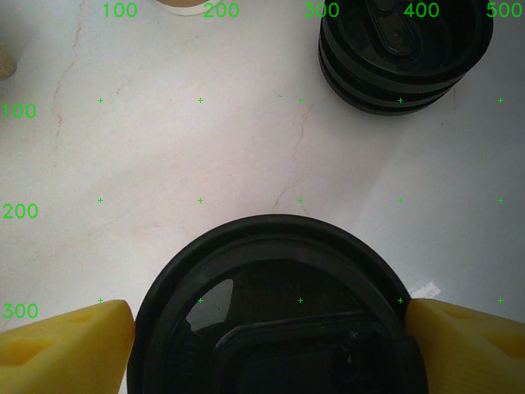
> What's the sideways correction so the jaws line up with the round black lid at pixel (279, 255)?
Right by 0.3 centimeters.
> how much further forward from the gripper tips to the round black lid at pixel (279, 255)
About 0.7 centimeters.
